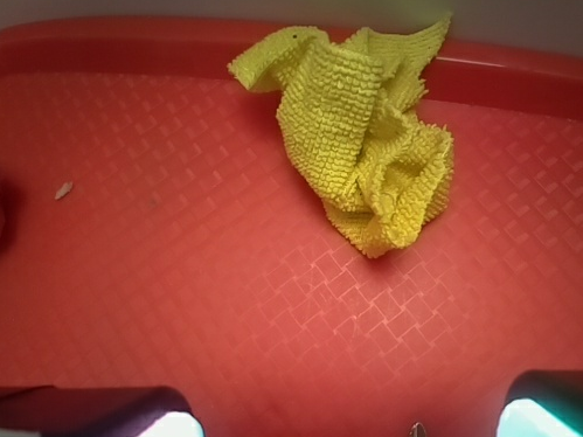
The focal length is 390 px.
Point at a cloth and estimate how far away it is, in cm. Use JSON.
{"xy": [377, 165], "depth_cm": 11.3}
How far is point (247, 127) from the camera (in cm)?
15.9
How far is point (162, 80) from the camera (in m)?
0.166
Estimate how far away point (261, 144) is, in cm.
15.7
